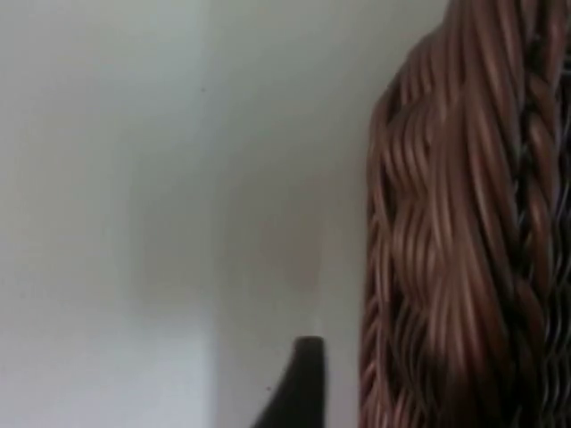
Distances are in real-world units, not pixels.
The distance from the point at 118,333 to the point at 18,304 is 2.3 cm.
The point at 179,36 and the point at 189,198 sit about 3.8 cm from each other.
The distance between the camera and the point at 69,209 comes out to 12.3 cm.
